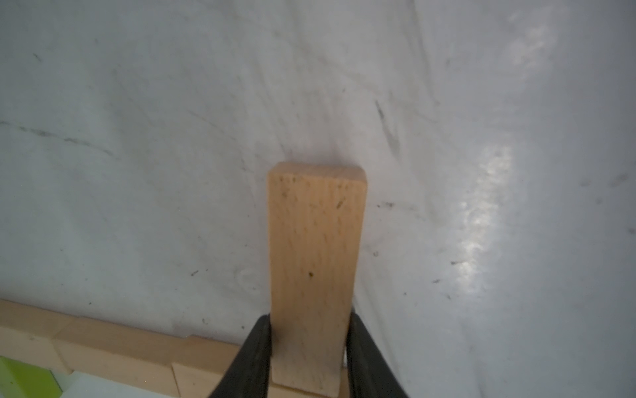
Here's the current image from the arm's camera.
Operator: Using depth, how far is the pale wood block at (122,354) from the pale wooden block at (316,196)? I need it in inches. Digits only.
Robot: 5.2
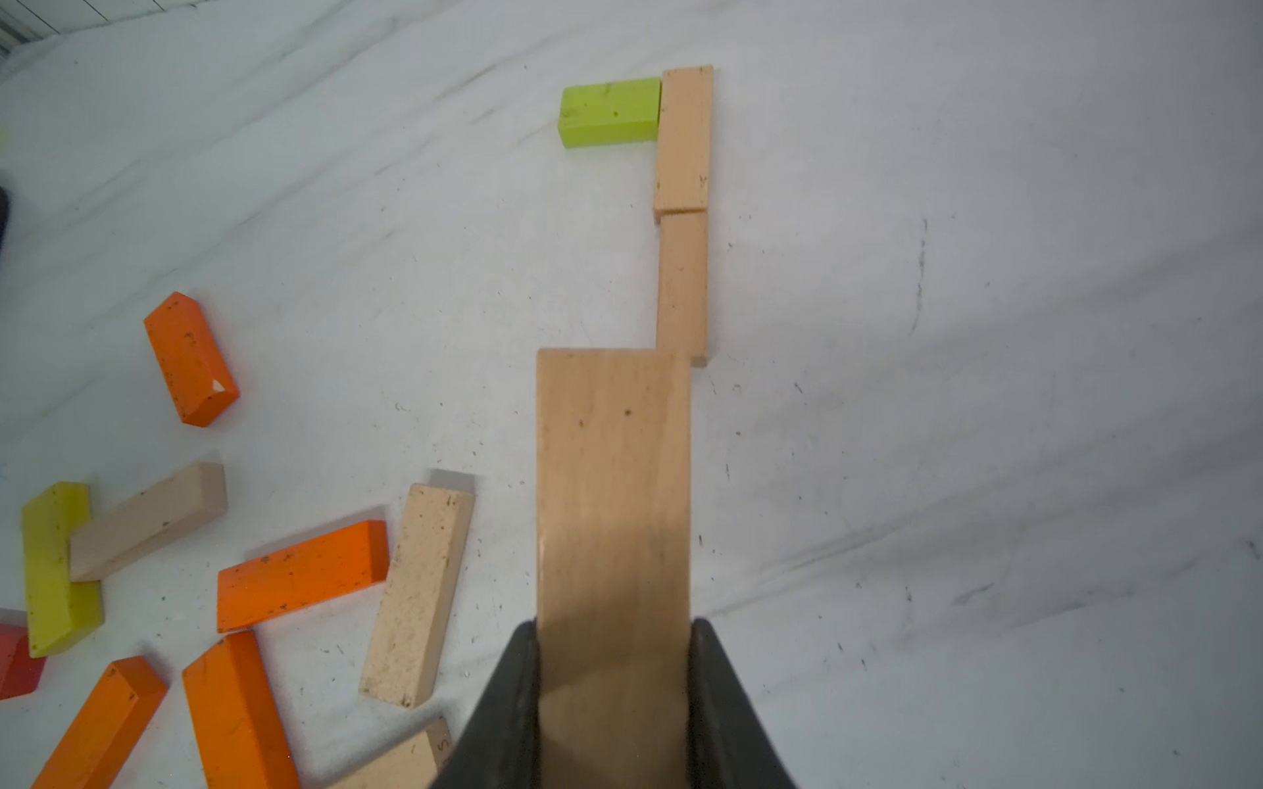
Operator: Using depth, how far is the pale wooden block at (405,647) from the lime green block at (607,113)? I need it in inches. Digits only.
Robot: 11.1
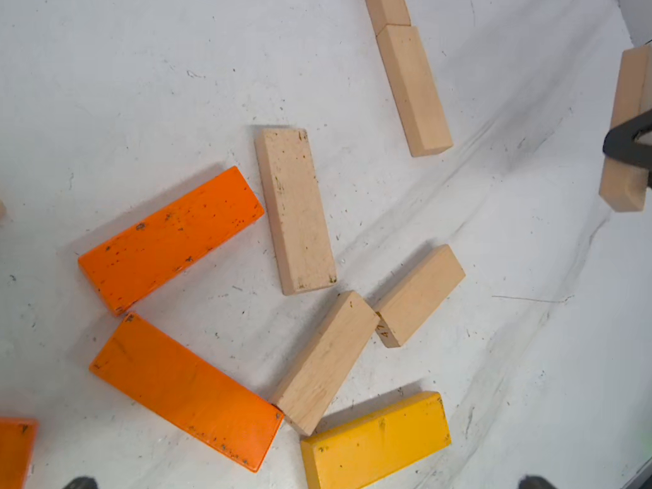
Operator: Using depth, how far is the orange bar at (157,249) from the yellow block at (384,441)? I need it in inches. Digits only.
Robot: 6.1
